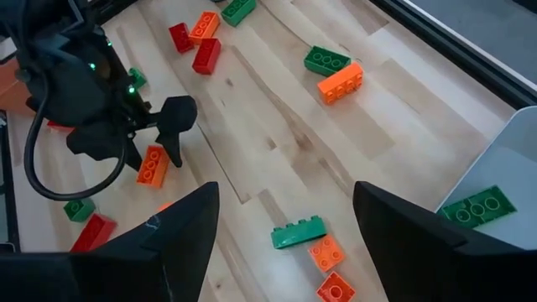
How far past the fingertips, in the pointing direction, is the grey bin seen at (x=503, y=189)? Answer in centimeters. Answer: About 17.7 cm.
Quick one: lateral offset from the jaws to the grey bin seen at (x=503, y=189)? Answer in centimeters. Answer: Should be 25.9 cm to the right.
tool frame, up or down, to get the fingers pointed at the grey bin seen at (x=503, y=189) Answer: It's down in the gripper's frame.
